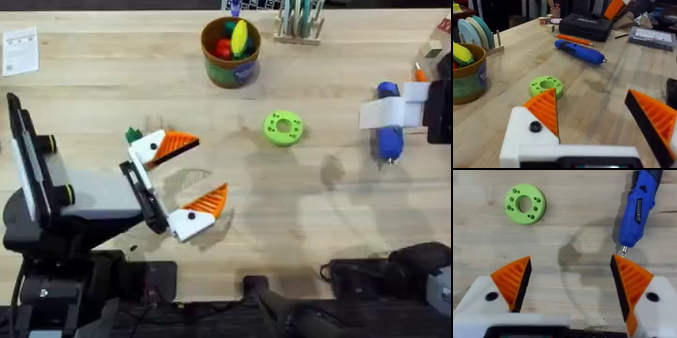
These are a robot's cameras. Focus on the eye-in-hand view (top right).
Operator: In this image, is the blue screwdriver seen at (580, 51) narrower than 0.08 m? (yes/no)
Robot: Yes
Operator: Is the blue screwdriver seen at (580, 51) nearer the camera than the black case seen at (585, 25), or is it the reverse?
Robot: The blue screwdriver
